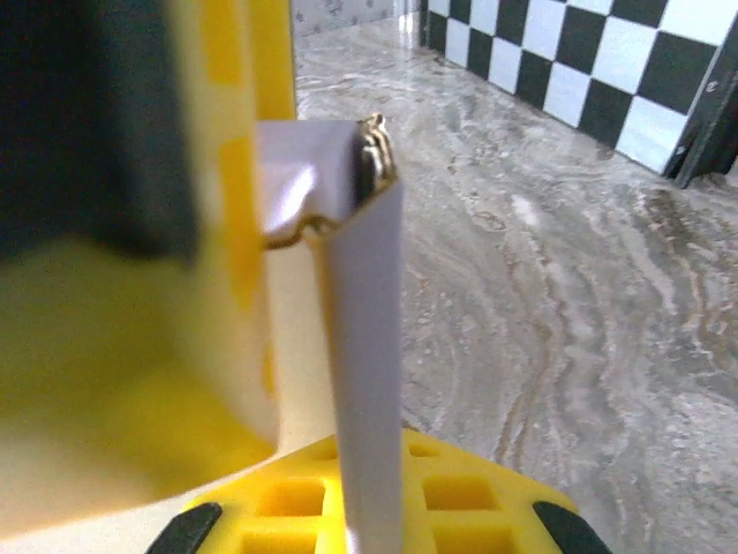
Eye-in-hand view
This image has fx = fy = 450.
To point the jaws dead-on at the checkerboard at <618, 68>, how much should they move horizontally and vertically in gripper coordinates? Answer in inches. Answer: right 6.7 inches and up 2.8 inches
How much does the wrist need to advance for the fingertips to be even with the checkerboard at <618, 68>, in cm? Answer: approx. 26.7 centimetres
